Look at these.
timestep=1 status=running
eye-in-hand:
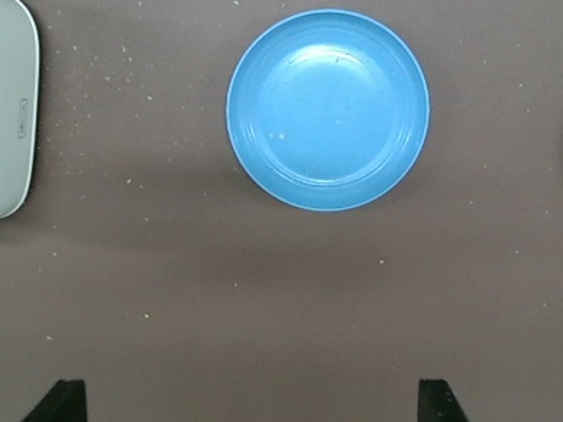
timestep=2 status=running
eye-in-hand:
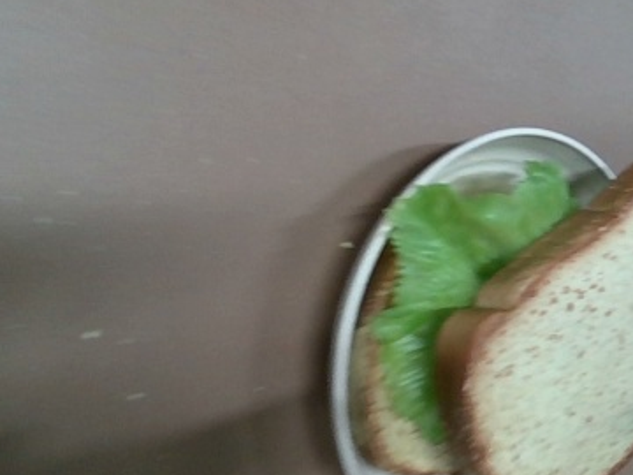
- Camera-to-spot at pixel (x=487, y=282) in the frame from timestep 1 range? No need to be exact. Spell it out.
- sixty-two centimetres
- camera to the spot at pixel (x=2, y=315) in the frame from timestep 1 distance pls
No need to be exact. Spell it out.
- sixty-three centimetres
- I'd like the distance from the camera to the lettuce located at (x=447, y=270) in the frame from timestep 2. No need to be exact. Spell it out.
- twenty-six centimetres
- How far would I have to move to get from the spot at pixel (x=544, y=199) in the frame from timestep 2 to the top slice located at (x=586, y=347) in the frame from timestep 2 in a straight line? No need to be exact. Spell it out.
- six centimetres
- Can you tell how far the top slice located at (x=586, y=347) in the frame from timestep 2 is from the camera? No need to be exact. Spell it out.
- twenty-seven centimetres
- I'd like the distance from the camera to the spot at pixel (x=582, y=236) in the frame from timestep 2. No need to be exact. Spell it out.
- twenty-seven centimetres
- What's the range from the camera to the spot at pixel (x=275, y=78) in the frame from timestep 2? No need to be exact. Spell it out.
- twenty-six centimetres
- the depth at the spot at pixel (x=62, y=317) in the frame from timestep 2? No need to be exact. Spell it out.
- twenty-three centimetres
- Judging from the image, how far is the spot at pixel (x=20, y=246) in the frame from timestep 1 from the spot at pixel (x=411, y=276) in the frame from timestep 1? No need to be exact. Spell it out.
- forty-three centimetres
